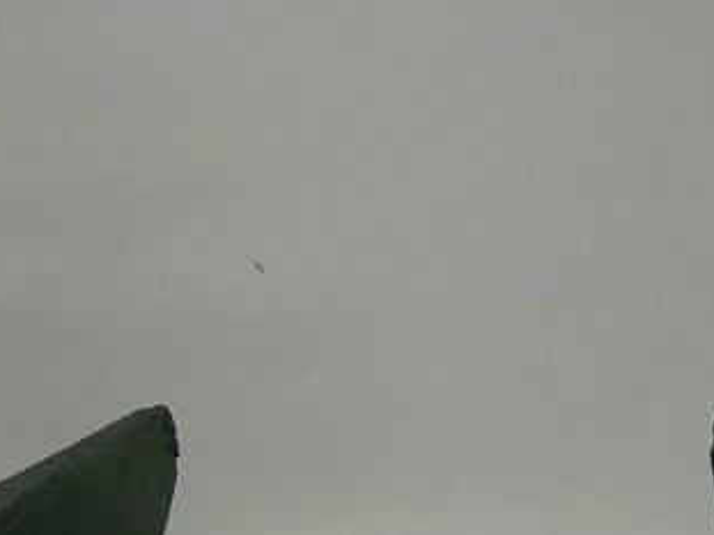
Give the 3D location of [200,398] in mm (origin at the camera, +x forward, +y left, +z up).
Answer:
(361, 61, -52)

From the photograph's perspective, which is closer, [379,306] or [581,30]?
[379,306]

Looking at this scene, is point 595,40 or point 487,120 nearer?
point 487,120

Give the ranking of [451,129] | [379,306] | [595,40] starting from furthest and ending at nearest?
[595,40] > [451,129] > [379,306]

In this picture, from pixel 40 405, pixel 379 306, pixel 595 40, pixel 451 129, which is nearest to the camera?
pixel 40 405

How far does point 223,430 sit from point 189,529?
0.040 metres

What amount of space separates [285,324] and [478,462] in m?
0.098

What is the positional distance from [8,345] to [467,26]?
260 millimetres

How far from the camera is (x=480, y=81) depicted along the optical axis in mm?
443

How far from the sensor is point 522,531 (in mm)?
356

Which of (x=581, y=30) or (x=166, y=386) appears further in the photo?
(x=581, y=30)

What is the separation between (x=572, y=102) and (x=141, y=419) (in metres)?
0.354

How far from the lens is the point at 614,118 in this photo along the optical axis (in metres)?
0.446

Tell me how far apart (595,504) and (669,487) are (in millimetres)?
35

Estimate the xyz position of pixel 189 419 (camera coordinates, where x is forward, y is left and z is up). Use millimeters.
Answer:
(357, 65, -60)

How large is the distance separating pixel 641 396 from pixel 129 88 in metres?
0.264

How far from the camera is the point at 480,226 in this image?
0.410 meters

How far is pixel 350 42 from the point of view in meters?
0.441

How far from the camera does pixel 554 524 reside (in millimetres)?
359

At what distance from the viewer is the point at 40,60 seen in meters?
0.413

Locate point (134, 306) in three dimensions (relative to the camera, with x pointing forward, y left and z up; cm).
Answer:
(37.3, 8.8, -1.6)

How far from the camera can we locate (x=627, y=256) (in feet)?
1.361

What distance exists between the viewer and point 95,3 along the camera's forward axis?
429 millimetres
